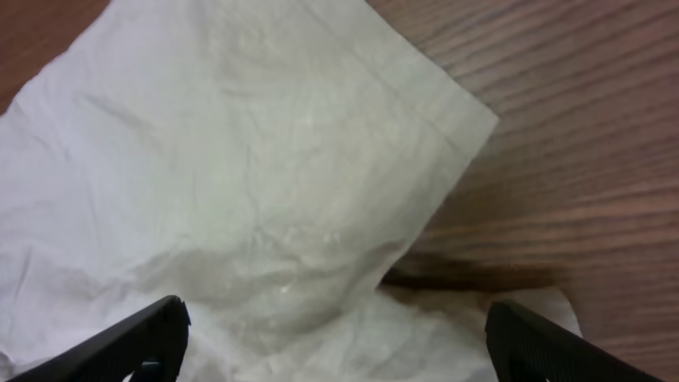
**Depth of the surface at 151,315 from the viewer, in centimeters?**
7.8 centimeters.

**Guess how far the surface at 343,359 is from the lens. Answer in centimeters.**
23.8 centimeters.

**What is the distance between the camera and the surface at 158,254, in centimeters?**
29.0 centimeters.

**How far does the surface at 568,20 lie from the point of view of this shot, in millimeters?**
186 millimeters.

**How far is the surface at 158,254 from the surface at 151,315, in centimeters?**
23.9 centimeters.

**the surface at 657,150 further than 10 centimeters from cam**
Yep.

